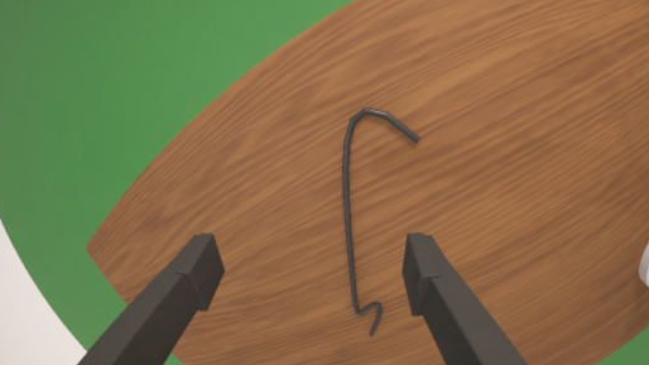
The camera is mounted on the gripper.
[request] Identify whichever of the point at column 633, row 316 and the point at column 72, row 76 lies farther from the camera.
[reply] Of the point at column 633, row 316 and the point at column 72, row 76, the more remote from the camera is the point at column 72, row 76.
[request] What's the spatial distance between the point at column 72, row 76 and the point at column 241, row 94 (centimetres)?
[reply] From the point at column 72, row 76 to the point at column 241, row 94 it is 180.8 cm.
[request] What's the depth to the point at column 600, row 293 (centimetres)?
[reply] As far as I can tell, the point at column 600, row 293 is 20.1 cm from the camera.
[request] What distance is the point at column 634, row 222 from the camera at (centimetres)?
[reply] The camera is separated from the point at column 634, row 222 by 16.9 cm.
[request] For this image, determine the depth of the point at column 131, row 15. Answer in centimetres.
[reply] As far as I can tell, the point at column 131, row 15 is 98.5 cm from the camera.
[request] Depth-wise, the point at column 241, row 94 or the point at column 282, row 349: which comes first?
[reply] Checking the point at column 241, row 94 against the point at column 282, row 349, the one with less depth is the point at column 241, row 94.
